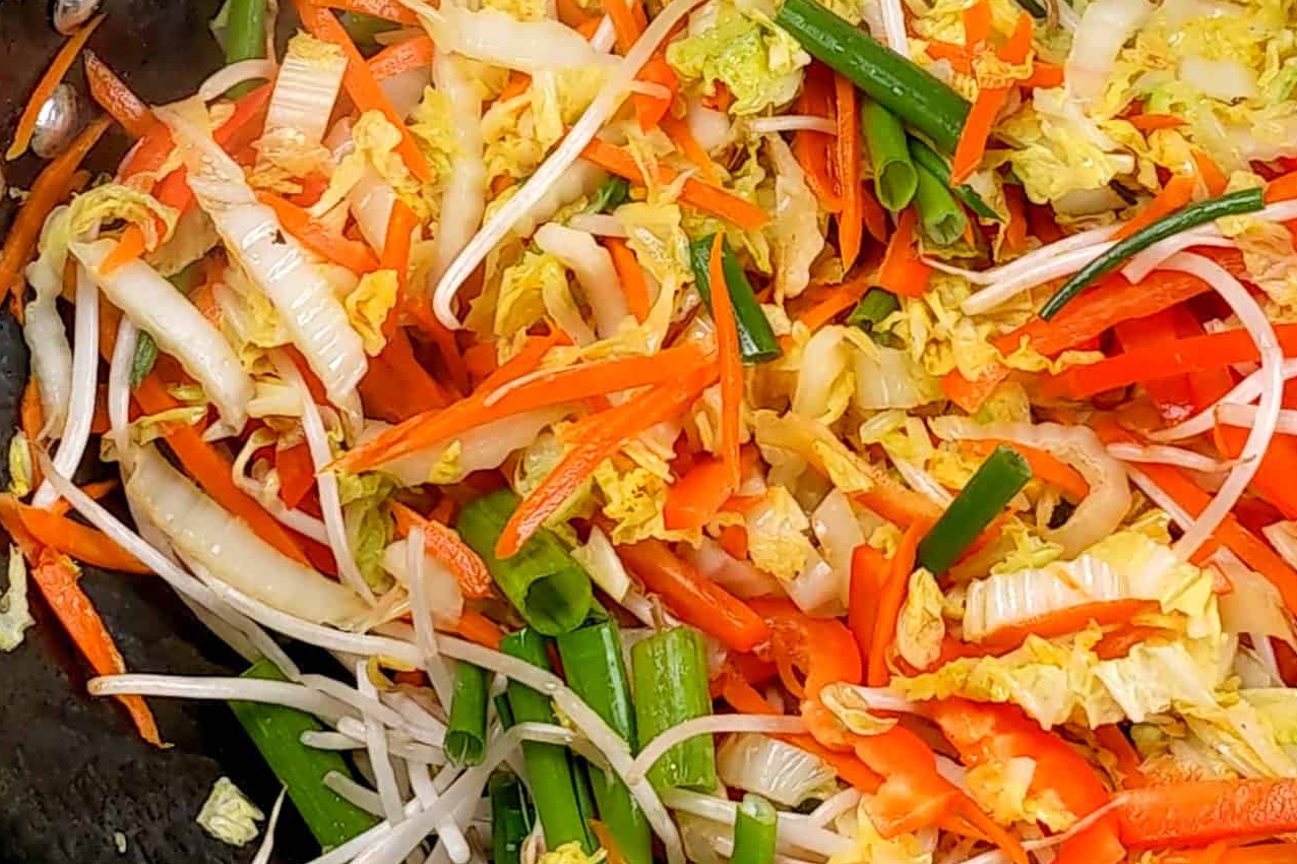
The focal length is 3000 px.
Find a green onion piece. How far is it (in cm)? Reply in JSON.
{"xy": [562, 796], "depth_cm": 52.0}
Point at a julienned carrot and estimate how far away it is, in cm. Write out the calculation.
Position in the image: (520, 403)
Endpoints: (337, 460), (703, 353)
Span in the image = sqrt((703 - 337)^2 + (460 - 353)^2) = 381 px
Physical span: about 6.6 cm
Depth = focal length * physical span / span in the image = 3000 * 6.6 / 381 = 52.0 cm
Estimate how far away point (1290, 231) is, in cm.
54.5
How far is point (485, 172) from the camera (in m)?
0.538
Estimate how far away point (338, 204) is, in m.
0.528
